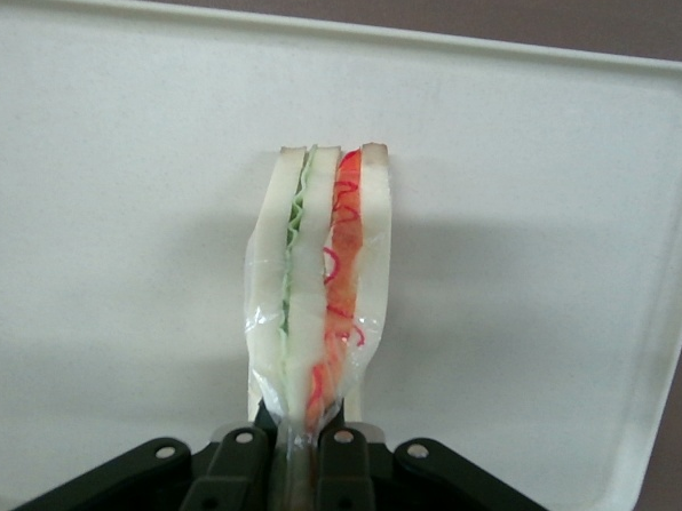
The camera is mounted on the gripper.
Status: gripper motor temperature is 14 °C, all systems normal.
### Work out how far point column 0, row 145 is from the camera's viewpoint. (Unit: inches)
7.6 inches

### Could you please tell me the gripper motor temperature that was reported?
14 °C

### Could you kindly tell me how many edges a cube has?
A cube has twelve edges.

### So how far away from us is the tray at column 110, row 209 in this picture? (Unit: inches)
8.0 inches

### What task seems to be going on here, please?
Gripping a wrapped sandwich over a tray

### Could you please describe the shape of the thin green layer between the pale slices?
Wavy and ruffled

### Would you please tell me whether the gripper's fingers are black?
Yes, they are.

